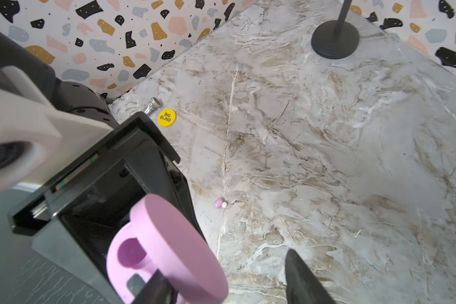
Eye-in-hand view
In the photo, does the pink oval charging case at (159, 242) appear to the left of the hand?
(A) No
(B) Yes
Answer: (B)
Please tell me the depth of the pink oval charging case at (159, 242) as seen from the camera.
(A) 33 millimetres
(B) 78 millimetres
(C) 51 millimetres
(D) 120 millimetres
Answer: (B)
